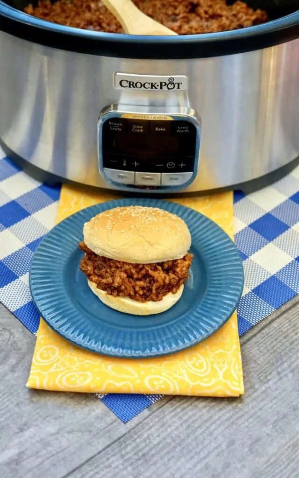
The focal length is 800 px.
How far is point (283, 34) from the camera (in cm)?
80.3
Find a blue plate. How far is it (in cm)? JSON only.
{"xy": [127, 329], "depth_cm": 77.5}
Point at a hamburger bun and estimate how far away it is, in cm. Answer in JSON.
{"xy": [138, 235], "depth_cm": 78.8}
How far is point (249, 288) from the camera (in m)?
0.855
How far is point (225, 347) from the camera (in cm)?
78.0
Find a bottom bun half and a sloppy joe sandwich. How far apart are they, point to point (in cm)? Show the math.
Bottom bun half: pixel (136, 305), depth ≈ 77.8 cm
Sloppy joe sandwich: pixel (136, 258), depth ≈ 77.7 cm
Offset across the image ≈ 4.5 cm
Depth offset = 77.8 − 77.7 = 0.1 cm
Distance = √(offset across the image² + depth offset²) = √(4.5² + 0.1²) = 4.5 cm
